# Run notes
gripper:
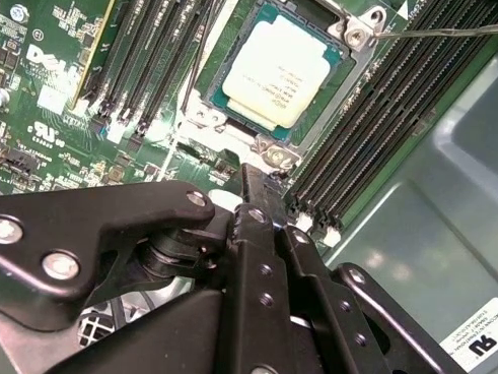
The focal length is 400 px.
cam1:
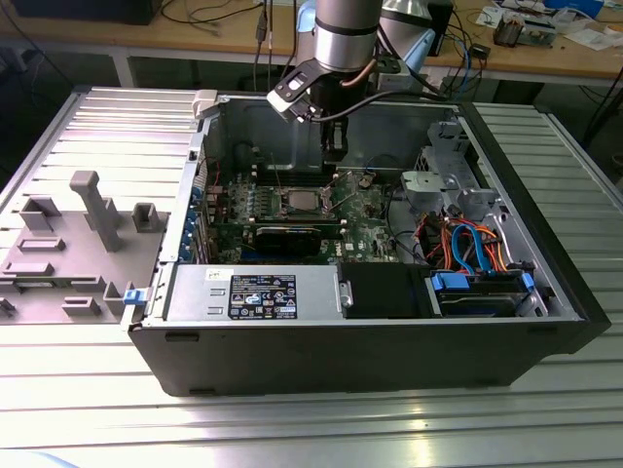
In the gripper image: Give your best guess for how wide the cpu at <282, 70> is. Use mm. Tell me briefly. 44 millimetres wide.
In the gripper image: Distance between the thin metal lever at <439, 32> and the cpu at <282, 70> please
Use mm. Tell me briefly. Straight line: 70 millimetres.
